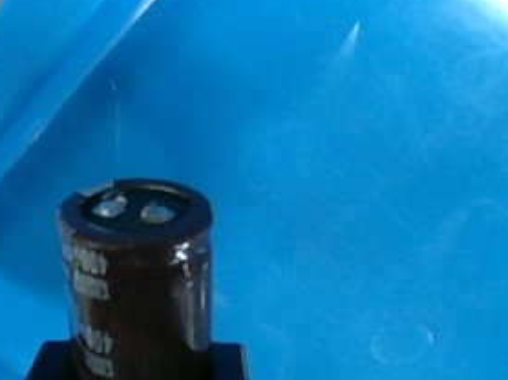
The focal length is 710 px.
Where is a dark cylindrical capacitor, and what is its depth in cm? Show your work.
Location: (136, 234)
Endpoints: (74, 342), (209, 342)
Size in pixels = 209 - 74 = 135 px
Actual size ≈ 2.6 cm
Depth = focal length × actual size / size in pixels = 710 × 2.6 / 135 = 13.7 cm
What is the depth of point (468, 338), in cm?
19.4
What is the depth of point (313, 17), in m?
0.155
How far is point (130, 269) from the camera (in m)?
0.126
